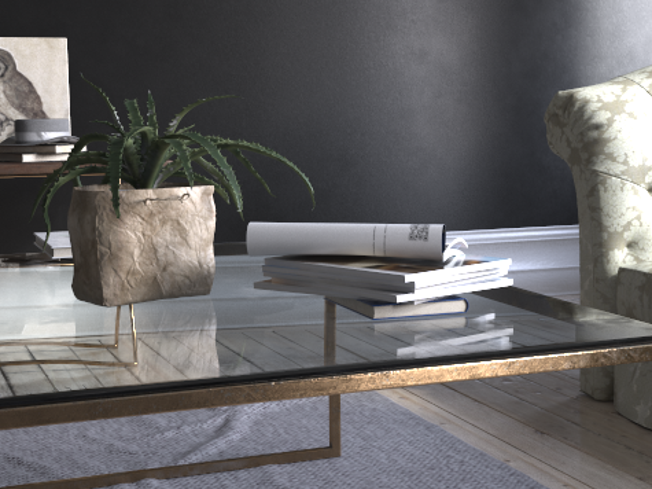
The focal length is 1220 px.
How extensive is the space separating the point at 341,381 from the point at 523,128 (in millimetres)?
4177

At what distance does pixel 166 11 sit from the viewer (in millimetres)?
4956

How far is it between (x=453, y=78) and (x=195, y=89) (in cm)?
118

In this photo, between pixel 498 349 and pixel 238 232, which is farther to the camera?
pixel 238 232

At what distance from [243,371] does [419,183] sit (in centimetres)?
395

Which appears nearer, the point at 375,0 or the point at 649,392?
the point at 649,392

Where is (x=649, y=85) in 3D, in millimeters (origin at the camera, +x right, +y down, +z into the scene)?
(1011, -495, 3734)

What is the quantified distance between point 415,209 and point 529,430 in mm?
2187

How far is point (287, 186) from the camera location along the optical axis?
5.21 meters

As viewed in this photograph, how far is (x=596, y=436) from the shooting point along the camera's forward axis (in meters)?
3.27

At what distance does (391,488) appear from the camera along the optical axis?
2.85 meters

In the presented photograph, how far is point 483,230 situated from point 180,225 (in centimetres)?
360

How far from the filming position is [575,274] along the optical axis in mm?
5693

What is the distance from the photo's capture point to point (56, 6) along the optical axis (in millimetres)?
4810

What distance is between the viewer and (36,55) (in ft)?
14.8

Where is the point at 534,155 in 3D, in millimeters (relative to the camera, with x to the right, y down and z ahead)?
(969, -411, 5597)

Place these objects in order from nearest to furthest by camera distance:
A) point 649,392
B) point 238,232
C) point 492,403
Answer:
1. point 649,392
2. point 492,403
3. point 238,232

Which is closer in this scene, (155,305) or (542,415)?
(155,305)

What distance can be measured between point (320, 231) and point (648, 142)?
196cm

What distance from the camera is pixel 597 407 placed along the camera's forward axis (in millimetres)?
3590

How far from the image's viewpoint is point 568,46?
5601 millimetres

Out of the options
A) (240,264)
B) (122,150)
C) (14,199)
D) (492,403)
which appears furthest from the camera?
(14,199)

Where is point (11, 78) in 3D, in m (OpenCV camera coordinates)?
(-1.14, -0.60, 4.49)
